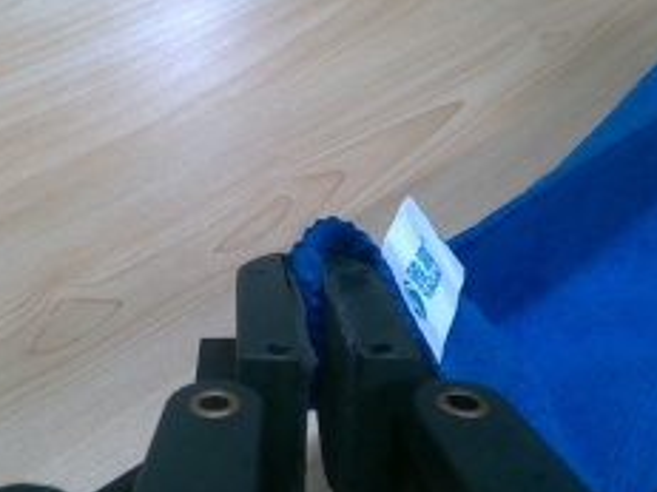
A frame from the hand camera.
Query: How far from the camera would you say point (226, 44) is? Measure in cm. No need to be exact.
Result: ~28 centimetres
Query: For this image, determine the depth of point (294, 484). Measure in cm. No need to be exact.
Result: ~8 centimetres
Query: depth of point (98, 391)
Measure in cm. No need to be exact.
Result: ~18 centimetres
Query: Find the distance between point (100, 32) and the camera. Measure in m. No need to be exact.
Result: ~0.27 metres
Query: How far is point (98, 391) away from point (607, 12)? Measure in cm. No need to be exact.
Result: ~31 centimetres
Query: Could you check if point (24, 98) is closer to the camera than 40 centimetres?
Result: Yes
